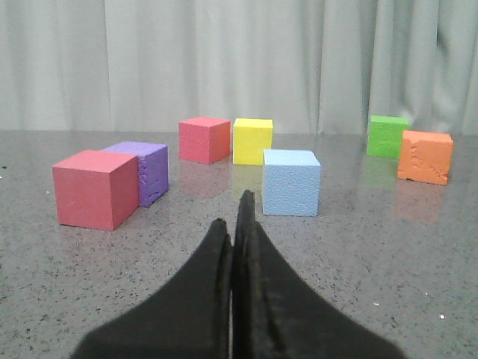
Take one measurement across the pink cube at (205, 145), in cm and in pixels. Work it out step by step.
Physical size ~ 7.8 cm
Edge pixels: (205, 117), (205, 163)
Size in pixels = 163 - 117 = 46 px
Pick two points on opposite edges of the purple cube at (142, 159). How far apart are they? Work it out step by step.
Physical size ~ 7.5 cm
Edge pixels: (130, 141), (164, 192)
Size in pixels = sqrt((164 - 130)**2 + (192 - 141)**2) = 61 px
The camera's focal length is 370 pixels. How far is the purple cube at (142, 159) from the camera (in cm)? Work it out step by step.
Depth = focal length * physical size / size in pixels = 370 * 7.5 / 61 = 45.5 cm
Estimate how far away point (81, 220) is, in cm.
36.5
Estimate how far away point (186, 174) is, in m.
0.529
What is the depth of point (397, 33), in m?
0.768
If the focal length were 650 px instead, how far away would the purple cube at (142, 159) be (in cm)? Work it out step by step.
Depth = focal length * physical size / size in pixels = 650 * 7.5 / 61 = 79.9 cm
